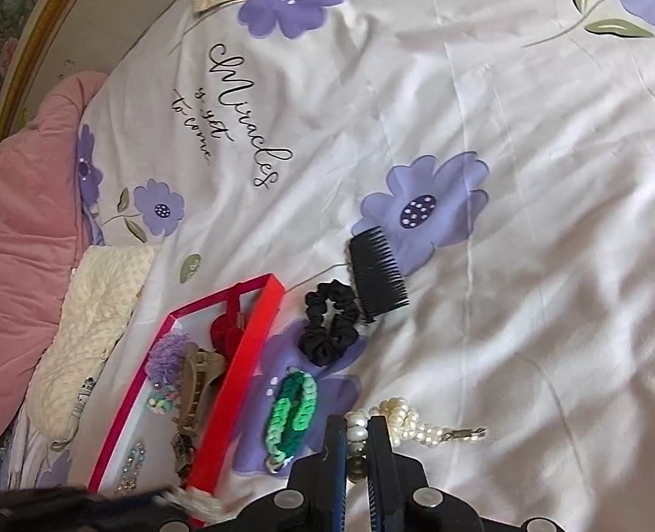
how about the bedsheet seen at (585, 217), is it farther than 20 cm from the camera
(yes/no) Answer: yes
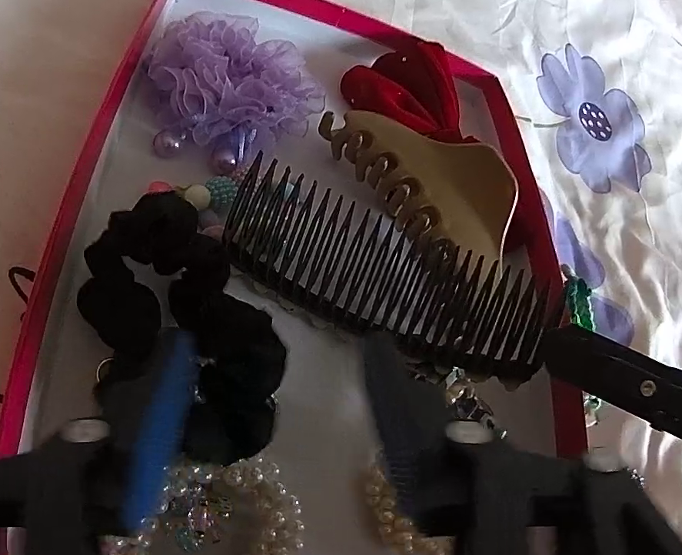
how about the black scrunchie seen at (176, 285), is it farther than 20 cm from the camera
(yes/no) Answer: no
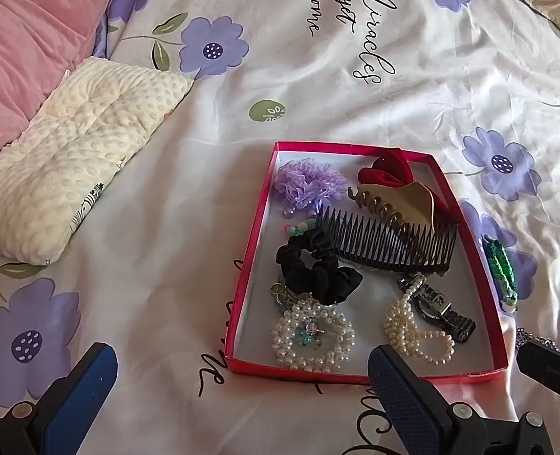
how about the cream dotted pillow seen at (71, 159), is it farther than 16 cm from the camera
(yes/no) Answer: yes
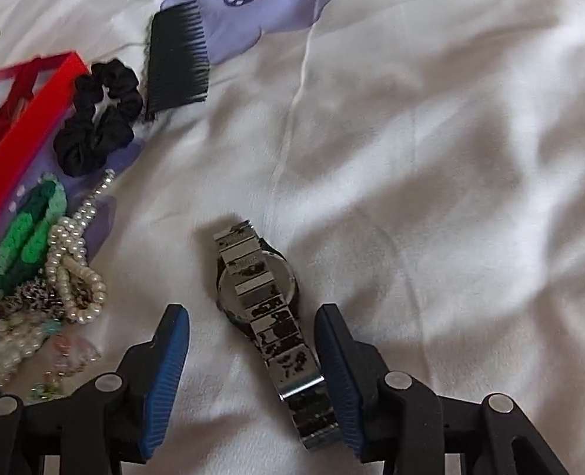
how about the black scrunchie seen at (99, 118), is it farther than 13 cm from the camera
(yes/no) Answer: yes
